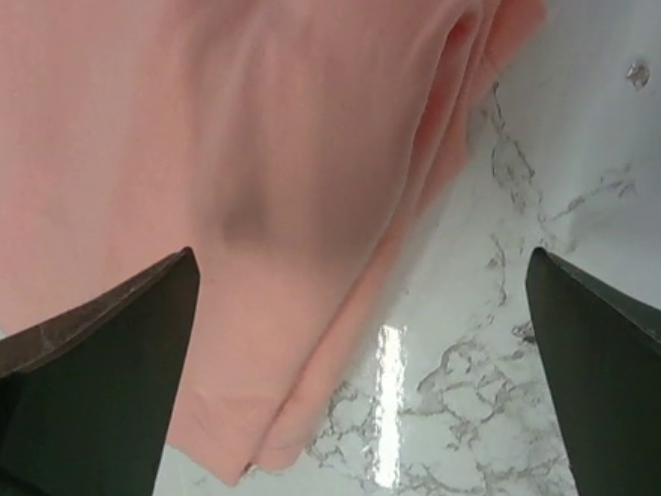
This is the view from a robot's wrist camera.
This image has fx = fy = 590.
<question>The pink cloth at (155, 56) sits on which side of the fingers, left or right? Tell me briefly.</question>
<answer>Left, that's it.</answer>
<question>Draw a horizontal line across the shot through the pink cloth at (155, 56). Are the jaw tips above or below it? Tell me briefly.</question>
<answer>The jaw tips appear below the pink cloth at (155, 56) in the shot.</answer>
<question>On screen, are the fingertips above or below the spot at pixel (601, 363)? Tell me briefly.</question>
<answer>The fingertips appear above the spot at pixel (601, 363) in the 2D image.</answer>
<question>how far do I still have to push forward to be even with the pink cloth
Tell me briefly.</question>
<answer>43 mm ahead.</answer>
